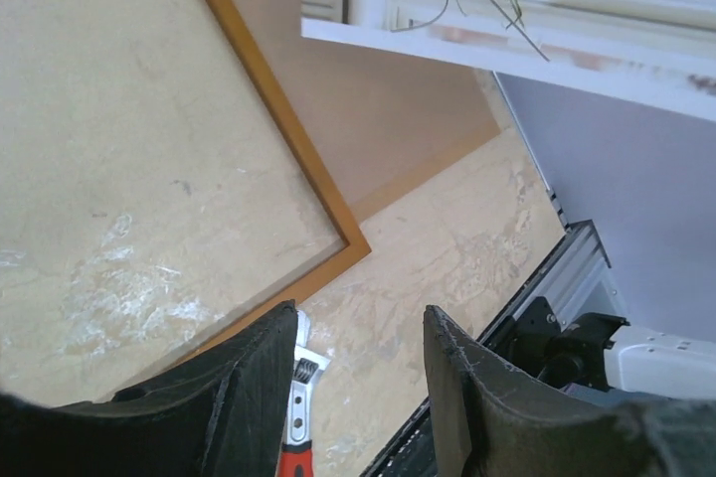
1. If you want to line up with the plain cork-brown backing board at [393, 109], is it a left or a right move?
Right.
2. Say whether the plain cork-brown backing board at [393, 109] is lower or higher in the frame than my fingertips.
Higher.
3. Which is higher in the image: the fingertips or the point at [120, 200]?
The point at [120, 200].
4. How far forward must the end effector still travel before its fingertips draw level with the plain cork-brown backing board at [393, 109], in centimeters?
38.9 centimeters.
